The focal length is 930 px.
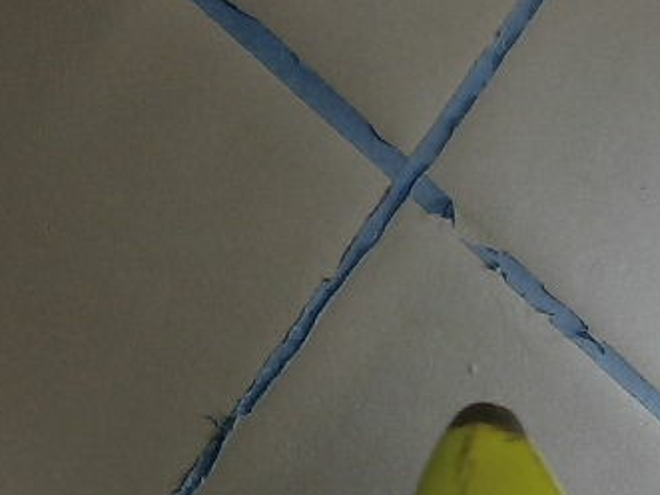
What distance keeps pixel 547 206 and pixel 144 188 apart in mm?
170

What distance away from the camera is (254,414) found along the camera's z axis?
0.335m

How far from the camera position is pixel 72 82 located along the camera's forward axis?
0.273m

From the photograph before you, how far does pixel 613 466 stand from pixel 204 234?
0.805 ft

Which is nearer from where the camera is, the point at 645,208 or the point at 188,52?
the point at 188,52

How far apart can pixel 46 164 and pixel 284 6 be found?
0.296 feet

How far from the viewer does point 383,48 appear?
32.1cm

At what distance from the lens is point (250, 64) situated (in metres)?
0.298

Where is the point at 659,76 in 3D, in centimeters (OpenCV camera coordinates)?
(14.1, -7.3, 39.1)

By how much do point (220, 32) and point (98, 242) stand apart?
7.6cm

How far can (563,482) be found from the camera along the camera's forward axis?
1.399 feet

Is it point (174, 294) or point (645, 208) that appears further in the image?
point (645, 208)

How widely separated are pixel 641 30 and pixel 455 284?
0.132 m

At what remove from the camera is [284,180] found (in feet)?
1.035

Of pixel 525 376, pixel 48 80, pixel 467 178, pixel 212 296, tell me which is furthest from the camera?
pixel 525 376

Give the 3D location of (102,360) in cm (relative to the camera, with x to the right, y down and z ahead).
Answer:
(-7.3, 3.6, 30.1)

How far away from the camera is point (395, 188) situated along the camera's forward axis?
0.339 metres

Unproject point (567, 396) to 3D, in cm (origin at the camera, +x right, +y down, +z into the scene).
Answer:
(10.5, 6.6, 41.3)

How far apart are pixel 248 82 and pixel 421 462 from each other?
0.174m

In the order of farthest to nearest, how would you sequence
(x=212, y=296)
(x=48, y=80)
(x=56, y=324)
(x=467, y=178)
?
(x=467, y=178), (x=212, y=296), (x=56, y=324), (x=48, y=80)

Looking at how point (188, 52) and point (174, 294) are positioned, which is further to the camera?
point (174, 294)

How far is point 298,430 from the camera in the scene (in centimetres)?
34.6

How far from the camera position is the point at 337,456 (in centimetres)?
35.9
